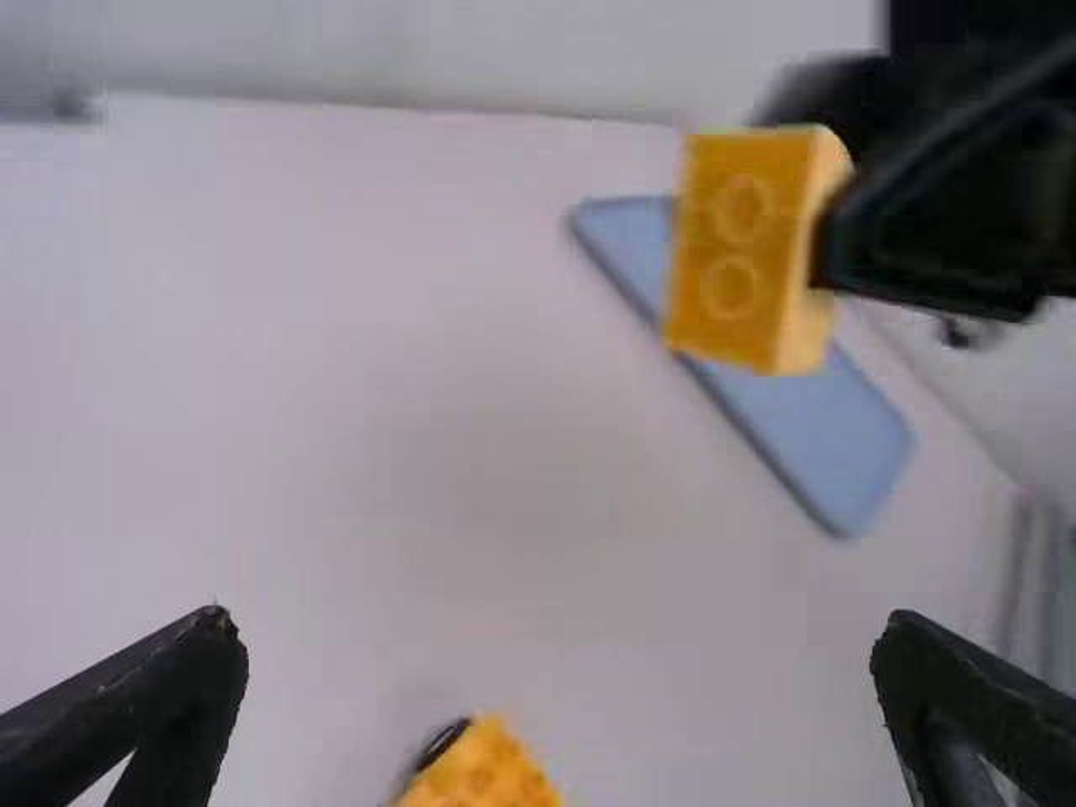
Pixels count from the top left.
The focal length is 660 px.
How wide is the yellow block at (757, 192), for grasping purposes? 2.8 cm
what depth is the yellow block at (757, 192) at 12.8 cm
